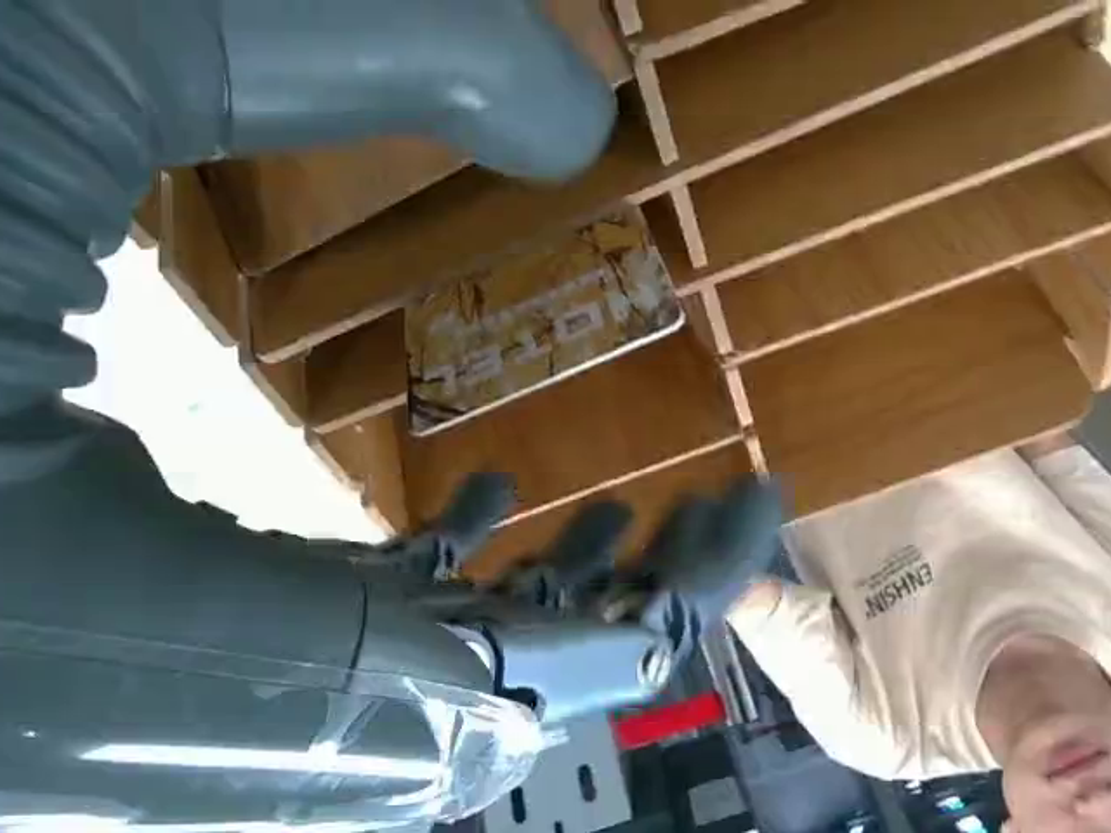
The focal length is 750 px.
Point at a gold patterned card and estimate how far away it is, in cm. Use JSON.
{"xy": [539, 325], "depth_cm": 14.2}
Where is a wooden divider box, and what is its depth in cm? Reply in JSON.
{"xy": [907, 191], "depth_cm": 16.4}
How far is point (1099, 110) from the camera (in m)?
0.157
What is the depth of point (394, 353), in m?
0.180
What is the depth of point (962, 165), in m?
0.162
